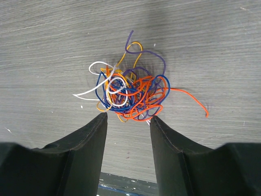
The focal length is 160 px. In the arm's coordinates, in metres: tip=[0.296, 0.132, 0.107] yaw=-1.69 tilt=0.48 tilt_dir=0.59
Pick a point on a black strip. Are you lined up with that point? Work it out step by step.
Black strip: at (122, 188)
Where the gripper would land: (142, 93)
Offset right in the picture ≈ -0.051 m
Offset up in the picture ≈ -0.301 m
Picture right, in the arm's axes = (cos(yaw), sin(yaw)) = (cos(-1.69), sin(-1.69)) = (-0.119, -0.993)
Picture up, in the arm's axes = (-sin(yaw), cos(yaw)) = (0.993, -0.119)
Move = offset right * picture right + offset up * picture up = -0.051 * (-0.119, -0.993) + (-0.301) * (0.993, -0.119) = (-0.293, 0.086) m
Target = tip + move = (0.296, 0.132) + (-0.293, 0.086) = (0.003, 0.218) m
Length of the move = sqrt((-0.293)^2 + 0.086^2) = 0.305 m
Lined up (within 0.02 m)? 0.305 >= 0.02, so no
